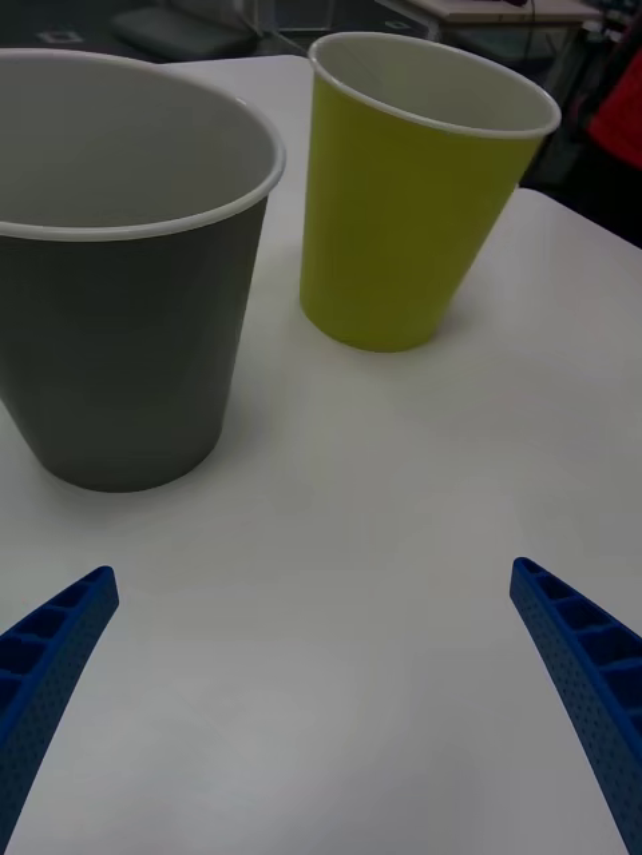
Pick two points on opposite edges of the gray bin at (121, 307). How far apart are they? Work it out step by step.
Physical size ≈ 28.7 cm
Opposite edges: (142, 63), (142, 489)
Size in pixels = 489 − 63 = 426 px
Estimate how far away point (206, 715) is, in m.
0.313
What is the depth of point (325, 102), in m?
0.388
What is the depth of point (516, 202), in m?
0.824
